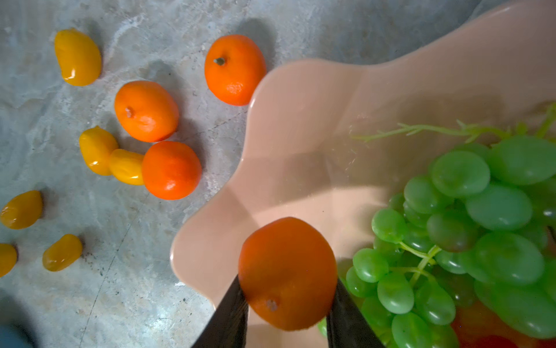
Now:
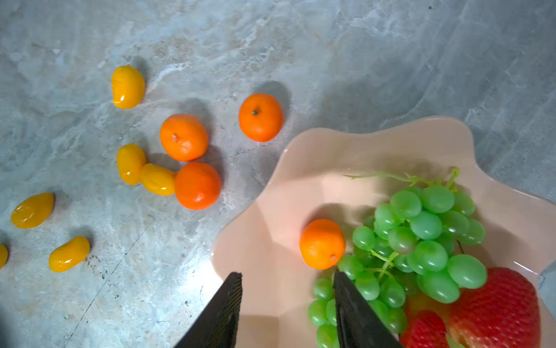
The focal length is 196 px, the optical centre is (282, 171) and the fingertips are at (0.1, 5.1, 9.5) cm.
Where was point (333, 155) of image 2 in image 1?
[332, 106]
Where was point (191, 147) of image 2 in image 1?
[153, 122]
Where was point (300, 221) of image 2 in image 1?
[298, 206]
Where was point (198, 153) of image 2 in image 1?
[166, 130]
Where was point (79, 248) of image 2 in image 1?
[70, 246]
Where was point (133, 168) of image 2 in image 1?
[100, 156]
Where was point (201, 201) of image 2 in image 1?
[175, 189]
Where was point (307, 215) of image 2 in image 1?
[307, 198]
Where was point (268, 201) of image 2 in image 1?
[245, 184]
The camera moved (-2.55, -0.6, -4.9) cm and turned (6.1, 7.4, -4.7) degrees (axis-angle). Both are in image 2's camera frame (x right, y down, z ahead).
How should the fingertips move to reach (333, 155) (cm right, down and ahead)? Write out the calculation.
Same point in image 1: (332, 106)
Lens distortion: small
With the camera's turn undone = (332, 106) rotated by (-6.1, -7.4, 4.7) degrees = (309, 133)
Disparity in x = 309 - 333 = -24 px
Pixels from centre = 309 - 282 = 27 px
Depth = (focal length * move right - pixels from centre * move ahead) / disparity = (196 * (-2.55) - 27 * (-4.9)) / (-24) = (-499.8 - (-132.3)) / (-24) = -367.5 / (-24) = 15.3 cm
Right of the camera = (x - centre x) * depth / focal length = (333 - 282) * 15.3 / 196 = 4.0 cm
Down from the camera = (y - centre y) * depth / focal length = (155 - 171) * 15.3 / 196 = -1.2 cm
Offset = (right, down, depth) - fingertips = (4.0, -1.2, 15.3) - (0.1, 5.1, 9.5) = (3.9, -6.3, 5.8) cm
Between the fingers? no
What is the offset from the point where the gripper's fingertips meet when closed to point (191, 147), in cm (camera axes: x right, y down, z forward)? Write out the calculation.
Same point in image 1: (153, 122)
Lens distortion: small
With the camera's turn undone = (153, 122) rotated by (-6.1, -7.4, 4.7) degrees = (121, 128)
Disparity in x = 121 - 191 = -70 px
Pixels from centre = 121 - 282 = -161 px
Depth = (focal length * move right - pixels from centre * move ahead) / disparity = (196 * (-2.55) - (-161) * (-4.9)) / (-70) = (-499.8 - 788.9) / (-70) = -1288.7 / (-70) = 18.4 cm
Right of the camera = (x - centre x) * depth / focal length = (191 - 282) * 18.4 / 196 = -8.5 cm
Down from the camera = (y - centre y) * depth / focal length = (147 - 171) * 18.4 / 196 = -2.3 cm
Offset = (right, down, depth) - fingertips = (-8.5, -2.3, 18.4) - (0.1, 5.1, 9.5) = (-8.6, -7.4, 8.9) cm
Between the fingers? no
